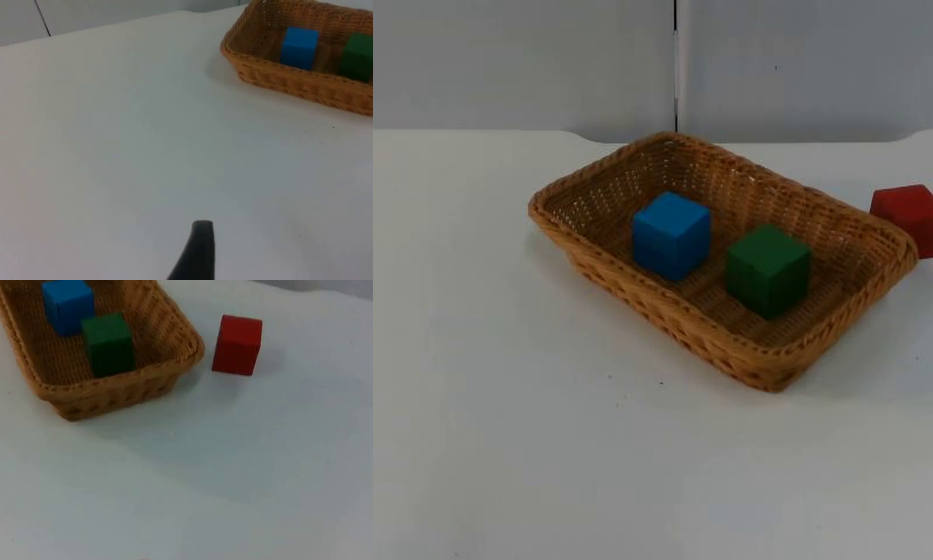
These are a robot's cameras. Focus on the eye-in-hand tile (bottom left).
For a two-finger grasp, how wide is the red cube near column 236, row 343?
~4.8 cm
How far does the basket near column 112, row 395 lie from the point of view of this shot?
~49.8 cm
